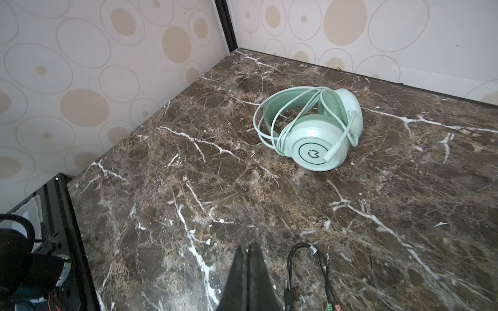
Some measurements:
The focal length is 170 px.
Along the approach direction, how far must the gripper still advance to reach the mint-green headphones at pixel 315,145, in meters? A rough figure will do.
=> 0.20
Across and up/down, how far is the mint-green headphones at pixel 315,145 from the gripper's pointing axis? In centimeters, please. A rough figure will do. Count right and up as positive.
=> [+11, -3]
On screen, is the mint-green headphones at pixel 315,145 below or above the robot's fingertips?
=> above
